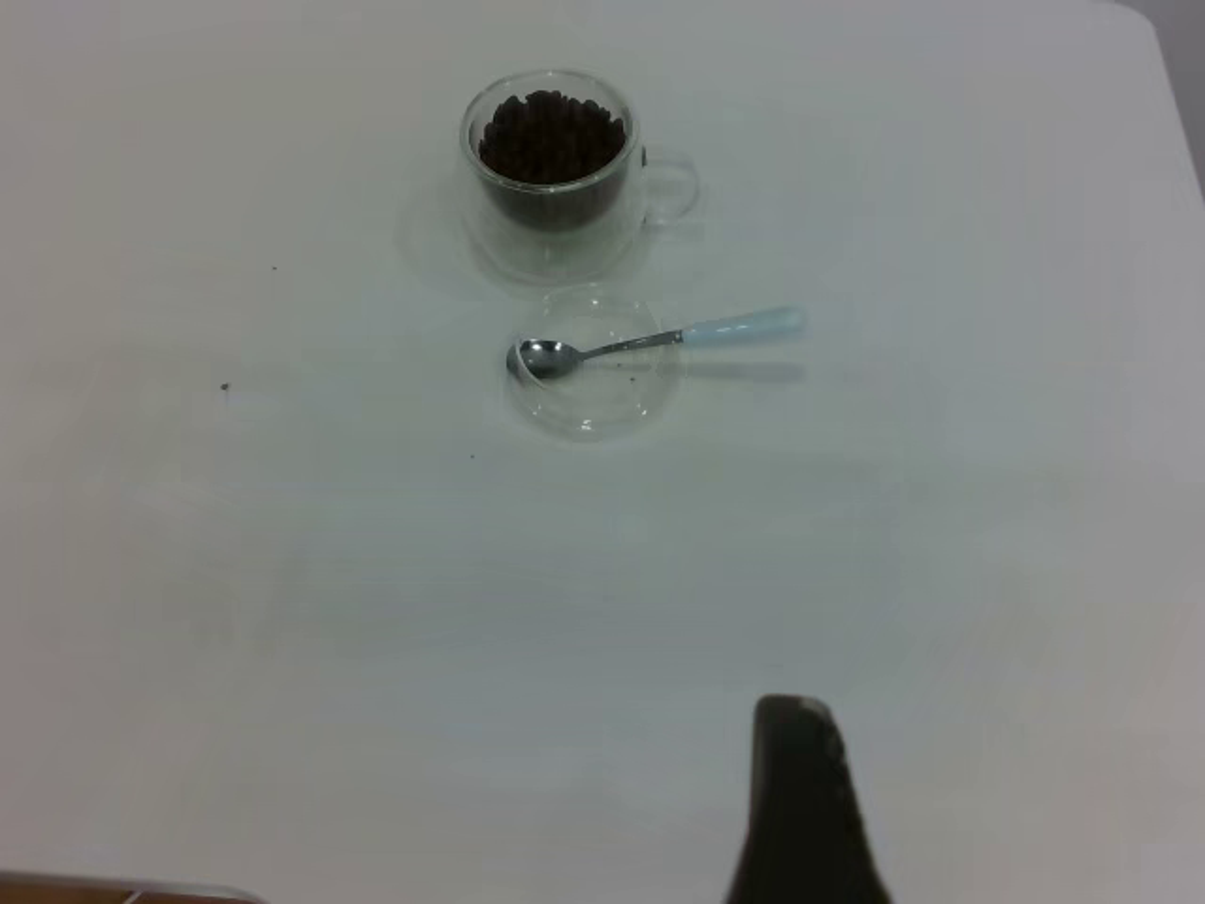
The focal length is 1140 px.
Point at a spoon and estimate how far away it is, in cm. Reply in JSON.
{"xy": [550, 358], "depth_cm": 57.6}
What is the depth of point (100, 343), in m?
0.590
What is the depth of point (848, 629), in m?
0.497
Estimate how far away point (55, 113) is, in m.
0.683
